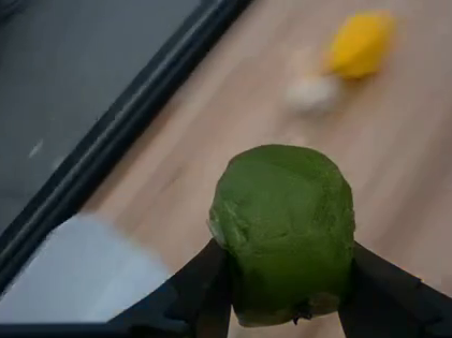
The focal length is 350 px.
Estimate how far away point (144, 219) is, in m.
0.317
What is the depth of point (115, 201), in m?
0.333
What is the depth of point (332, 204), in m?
0.087
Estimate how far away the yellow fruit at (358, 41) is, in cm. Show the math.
Real size ≈ 4.4 cm
Edge pixels: (339, 31), (384, 55)
Apparent size = √((384 - 339)² + (55 - 31)²) = 51 px
Distance from the camera = focal length × real size / apparent size = 350 × 4.4 / 51 = 30.2 cm
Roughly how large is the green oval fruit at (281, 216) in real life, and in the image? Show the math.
Real size ≈ 4.8 cm
Edge pixels: (266, 145), (304, 317)
Apparent size = √((304 - 266)² + (317 - 145)²) = 176 px
